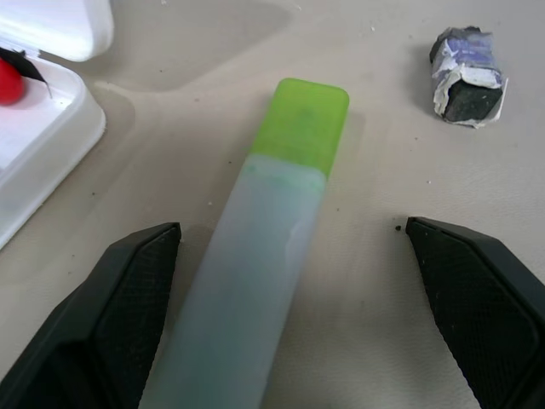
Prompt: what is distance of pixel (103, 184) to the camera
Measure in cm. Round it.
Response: 11 centimeters.

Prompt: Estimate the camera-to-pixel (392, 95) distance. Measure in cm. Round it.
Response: 13 centimeters.

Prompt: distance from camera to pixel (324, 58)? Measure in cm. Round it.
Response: 14 centimeters.

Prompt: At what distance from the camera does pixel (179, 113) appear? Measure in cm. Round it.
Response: 13 centimeters.

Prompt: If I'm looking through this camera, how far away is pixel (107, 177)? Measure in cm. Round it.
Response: 11 centimeters.

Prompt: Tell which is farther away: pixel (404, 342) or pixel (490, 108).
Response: Pixel (490, 108).

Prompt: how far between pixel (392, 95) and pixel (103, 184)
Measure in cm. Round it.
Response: 11 centimeters.

